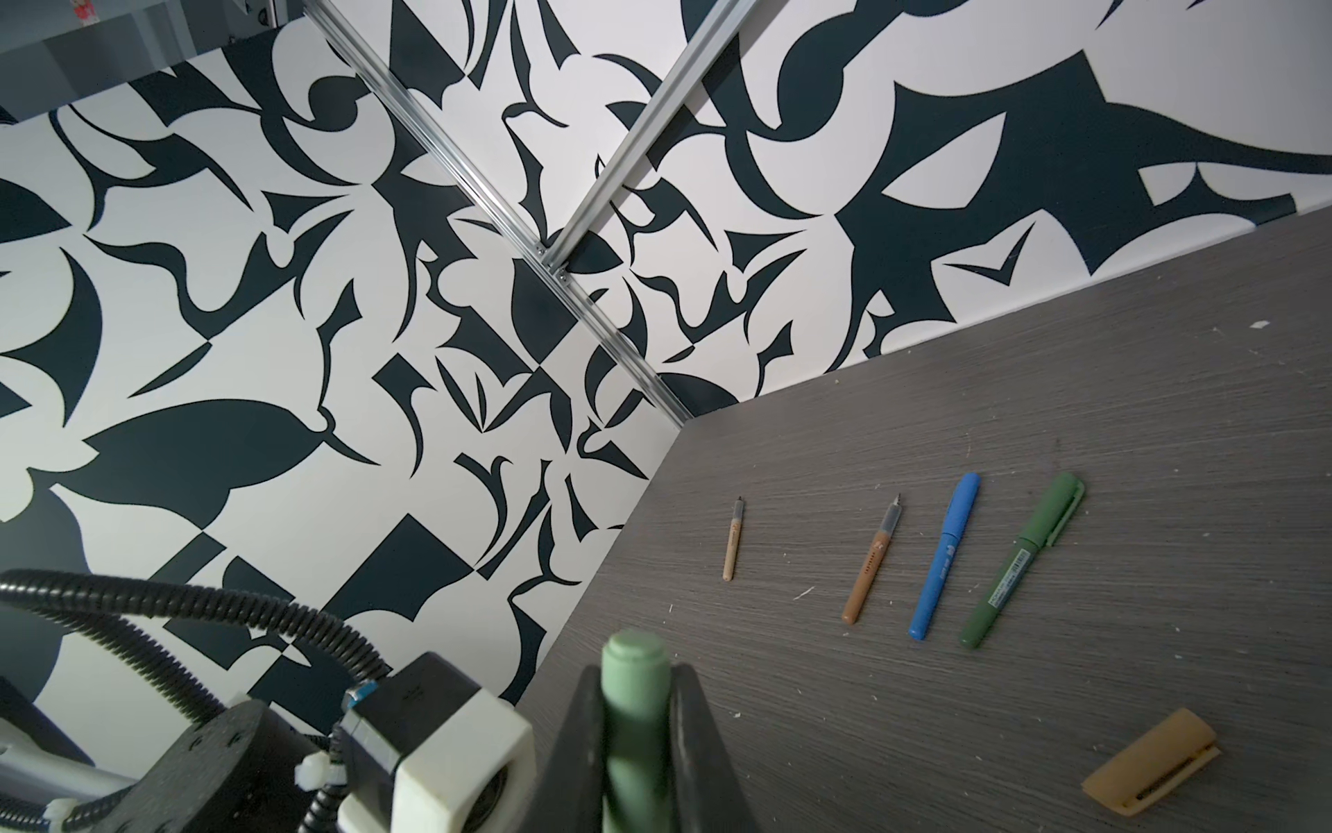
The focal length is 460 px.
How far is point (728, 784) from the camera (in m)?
0.06
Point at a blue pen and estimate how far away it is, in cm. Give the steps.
Position in the image: (959, 510)
Endpoints: (915, 638), (972, 473)
Span in pixels = √((972 − 915)² + (638 − 473)²) = 175 px
Physical span ≈ 13.7 cm
Distance from the camera = focal length × physical span ÷ span in pixels = 460 × 13.7 ÷ 175 = 36.0 cm
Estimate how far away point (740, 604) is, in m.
0.49
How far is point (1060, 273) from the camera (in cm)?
47.6
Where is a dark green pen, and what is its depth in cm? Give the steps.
Position in the image: (1065, 493)
Endpoints: (967, 646), (1075, 477)
Span in pixels = √((1075 − 967)² + (646 − 477)²) = 201 px
Physical span ≈ 13.4 cm
Distance from the camera = focal length × physical span ÷ span in pixels = 460 × 13.4 ÷ 201 = 30.7 cm
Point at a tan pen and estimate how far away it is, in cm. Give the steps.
Position in the image: (895, 510)
Endpoints: (847, 623), (899, 496)
Span in pixels = √((899 − 847)² + (623 − 496)²) = 137 px
Physical span ≈ 11.9 cm
Distance from the camera = focal length × physical span ÷ span in pixels = 460 × 11.9 ÷ 137 = 40.0 cm
